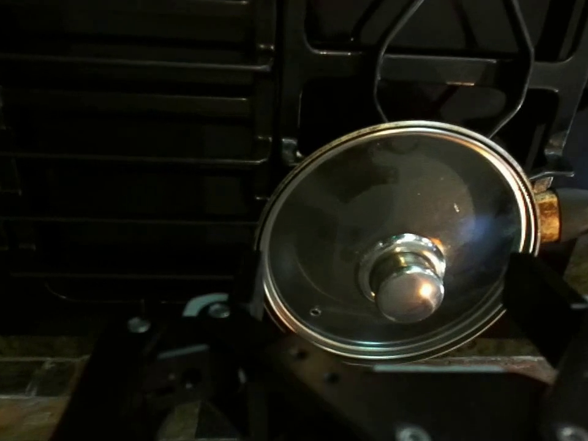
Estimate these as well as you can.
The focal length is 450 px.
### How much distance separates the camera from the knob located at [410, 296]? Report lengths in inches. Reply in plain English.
It's about 10.8 inches away.

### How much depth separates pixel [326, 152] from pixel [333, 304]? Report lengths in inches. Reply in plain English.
By about 2.8 inches.

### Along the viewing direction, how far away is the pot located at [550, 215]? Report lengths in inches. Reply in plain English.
Estimated at 12.0 inches.

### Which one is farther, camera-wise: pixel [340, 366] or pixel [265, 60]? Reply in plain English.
Probably pixel [265, 60].

